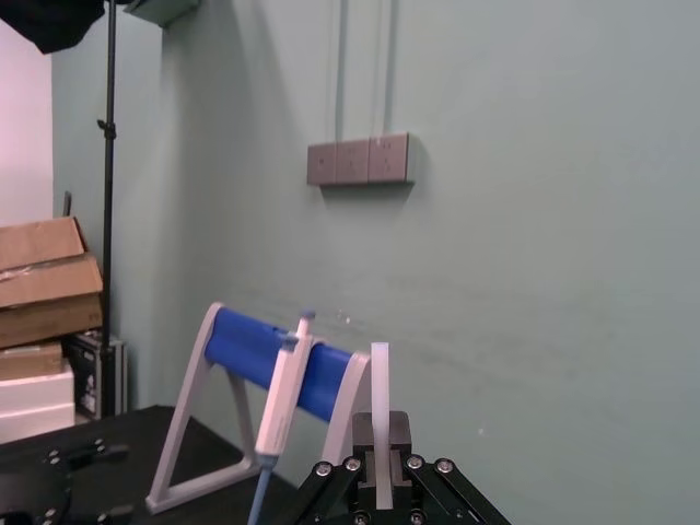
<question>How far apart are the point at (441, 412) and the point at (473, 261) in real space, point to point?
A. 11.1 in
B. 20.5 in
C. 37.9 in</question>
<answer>A.</answer>
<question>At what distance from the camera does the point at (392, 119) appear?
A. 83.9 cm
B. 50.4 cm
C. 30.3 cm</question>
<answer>A.</answer>
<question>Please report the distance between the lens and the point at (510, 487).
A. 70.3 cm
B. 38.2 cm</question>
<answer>A.</answer>
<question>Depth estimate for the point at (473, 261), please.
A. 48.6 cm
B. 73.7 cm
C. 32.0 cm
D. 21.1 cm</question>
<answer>B.</answer>
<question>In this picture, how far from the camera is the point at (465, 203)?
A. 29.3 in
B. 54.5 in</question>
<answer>A.</answer>
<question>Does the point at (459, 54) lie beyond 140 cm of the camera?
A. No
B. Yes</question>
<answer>A.</answer>
